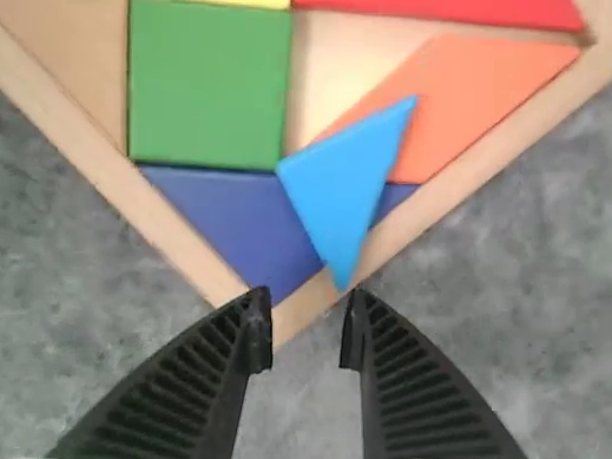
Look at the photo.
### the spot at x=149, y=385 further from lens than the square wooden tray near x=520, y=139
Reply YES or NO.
NO

